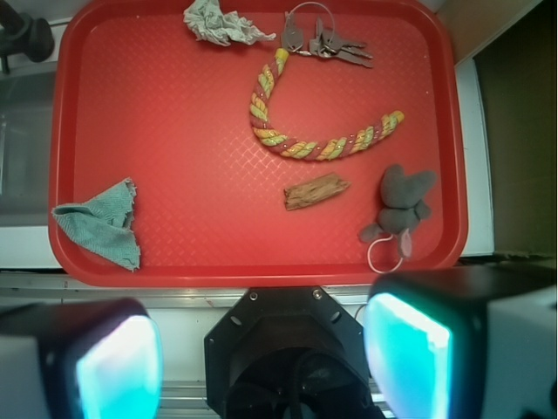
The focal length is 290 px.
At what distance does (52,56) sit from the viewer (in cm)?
28.5

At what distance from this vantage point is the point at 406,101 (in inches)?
11.40

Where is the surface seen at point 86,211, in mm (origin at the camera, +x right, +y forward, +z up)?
(-162, 254, 2)

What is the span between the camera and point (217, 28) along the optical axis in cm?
27.0

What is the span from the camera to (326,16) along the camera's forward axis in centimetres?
29.1

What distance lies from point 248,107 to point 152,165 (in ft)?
0.362

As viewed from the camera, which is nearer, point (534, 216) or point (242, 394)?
point (242, 394)

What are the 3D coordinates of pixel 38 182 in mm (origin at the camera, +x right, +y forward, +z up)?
(-232, 280, 32)

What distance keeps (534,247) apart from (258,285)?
0.262 meters

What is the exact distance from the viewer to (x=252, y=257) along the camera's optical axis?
27.8 cm

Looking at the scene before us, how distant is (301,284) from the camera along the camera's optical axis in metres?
0.266

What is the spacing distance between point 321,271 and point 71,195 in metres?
0.254

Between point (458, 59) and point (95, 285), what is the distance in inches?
16.94

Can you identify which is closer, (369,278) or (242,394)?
(242,394)

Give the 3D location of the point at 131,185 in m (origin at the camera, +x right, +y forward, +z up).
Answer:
(-0.126, 0.268, 0.027)

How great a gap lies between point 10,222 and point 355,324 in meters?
0.358

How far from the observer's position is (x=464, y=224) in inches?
10.74

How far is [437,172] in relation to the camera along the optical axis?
0.286 meters

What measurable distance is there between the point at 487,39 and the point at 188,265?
0.356 m

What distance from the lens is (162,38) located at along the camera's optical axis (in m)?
0.286

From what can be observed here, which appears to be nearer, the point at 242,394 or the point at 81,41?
the point at 242,394
